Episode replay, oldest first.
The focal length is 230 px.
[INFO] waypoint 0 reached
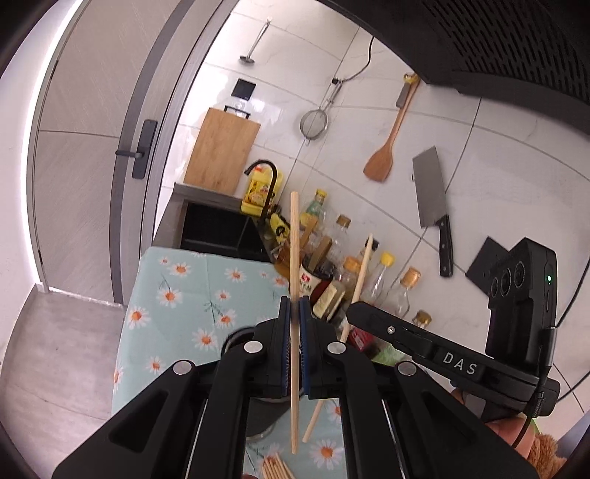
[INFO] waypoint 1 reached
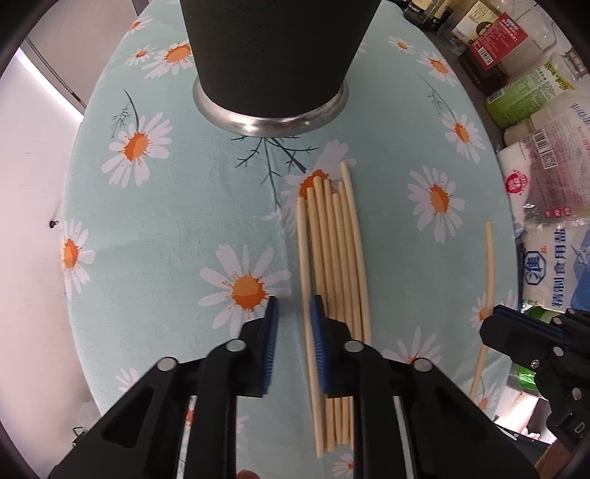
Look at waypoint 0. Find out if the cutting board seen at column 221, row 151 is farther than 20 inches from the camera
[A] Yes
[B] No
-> A
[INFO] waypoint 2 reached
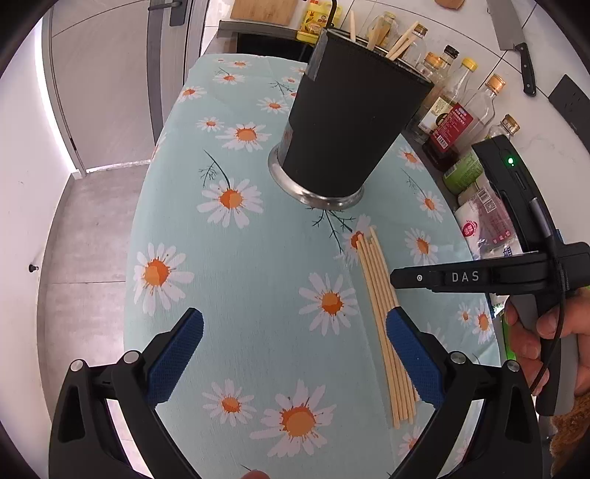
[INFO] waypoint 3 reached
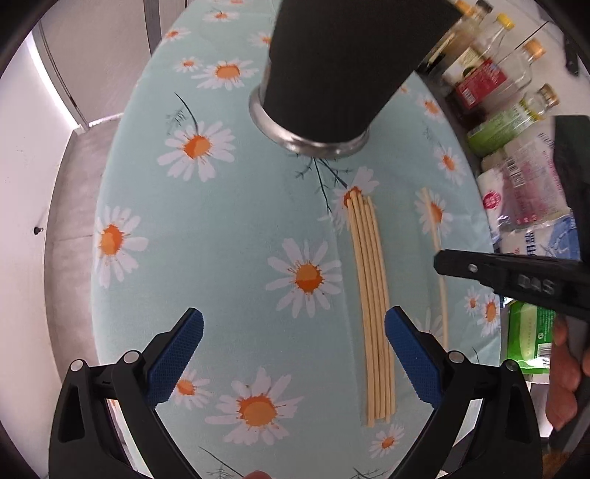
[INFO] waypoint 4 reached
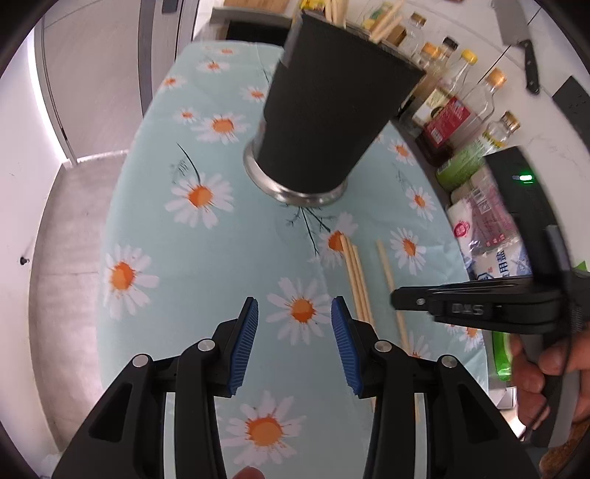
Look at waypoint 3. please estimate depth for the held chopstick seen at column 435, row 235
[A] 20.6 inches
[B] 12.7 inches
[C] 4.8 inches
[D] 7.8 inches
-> D
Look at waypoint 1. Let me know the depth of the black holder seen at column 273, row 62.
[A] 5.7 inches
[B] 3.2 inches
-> B
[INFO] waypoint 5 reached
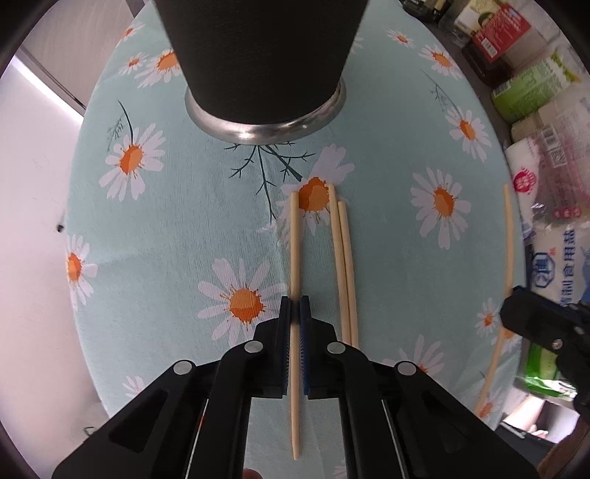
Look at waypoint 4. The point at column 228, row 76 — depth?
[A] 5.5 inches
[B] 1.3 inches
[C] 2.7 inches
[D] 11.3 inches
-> D
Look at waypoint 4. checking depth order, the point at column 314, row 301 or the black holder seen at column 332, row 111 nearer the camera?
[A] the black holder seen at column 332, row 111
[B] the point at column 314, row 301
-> A
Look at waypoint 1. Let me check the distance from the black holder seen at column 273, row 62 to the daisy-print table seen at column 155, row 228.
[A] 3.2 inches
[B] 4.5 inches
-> B
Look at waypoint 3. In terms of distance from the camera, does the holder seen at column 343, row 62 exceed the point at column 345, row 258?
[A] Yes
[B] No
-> B
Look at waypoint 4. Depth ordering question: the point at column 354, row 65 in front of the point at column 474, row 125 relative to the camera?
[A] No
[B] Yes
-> B
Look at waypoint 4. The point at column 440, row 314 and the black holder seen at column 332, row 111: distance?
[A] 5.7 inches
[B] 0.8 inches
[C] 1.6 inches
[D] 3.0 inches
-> A
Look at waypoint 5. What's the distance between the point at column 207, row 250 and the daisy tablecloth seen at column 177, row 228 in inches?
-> 1.0 inches
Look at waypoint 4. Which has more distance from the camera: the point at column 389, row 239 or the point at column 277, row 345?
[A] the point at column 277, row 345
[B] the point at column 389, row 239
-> B
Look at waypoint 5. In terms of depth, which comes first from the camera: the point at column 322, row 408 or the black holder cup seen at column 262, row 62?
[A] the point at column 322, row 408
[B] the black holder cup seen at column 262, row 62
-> B
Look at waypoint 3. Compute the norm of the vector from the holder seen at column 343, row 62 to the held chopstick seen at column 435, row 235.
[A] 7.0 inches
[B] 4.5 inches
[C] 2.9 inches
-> A
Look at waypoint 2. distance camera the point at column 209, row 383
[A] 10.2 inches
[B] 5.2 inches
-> B
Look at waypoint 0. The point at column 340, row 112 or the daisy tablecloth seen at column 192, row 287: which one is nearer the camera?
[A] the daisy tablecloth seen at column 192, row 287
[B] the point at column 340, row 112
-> A
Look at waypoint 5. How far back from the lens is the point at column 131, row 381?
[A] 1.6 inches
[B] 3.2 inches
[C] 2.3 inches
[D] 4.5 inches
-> D
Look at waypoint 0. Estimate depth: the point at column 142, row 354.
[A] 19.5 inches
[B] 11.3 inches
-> B
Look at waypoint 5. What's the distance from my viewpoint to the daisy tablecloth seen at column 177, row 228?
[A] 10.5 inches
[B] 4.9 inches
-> B
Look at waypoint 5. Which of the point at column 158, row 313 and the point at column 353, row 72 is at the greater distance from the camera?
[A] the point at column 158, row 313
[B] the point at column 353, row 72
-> B
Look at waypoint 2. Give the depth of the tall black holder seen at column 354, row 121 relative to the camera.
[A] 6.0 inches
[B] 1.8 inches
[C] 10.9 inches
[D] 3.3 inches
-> A
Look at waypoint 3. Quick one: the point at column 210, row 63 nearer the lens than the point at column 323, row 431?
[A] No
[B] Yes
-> A
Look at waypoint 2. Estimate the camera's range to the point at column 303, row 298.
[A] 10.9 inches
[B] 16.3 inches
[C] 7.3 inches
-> C
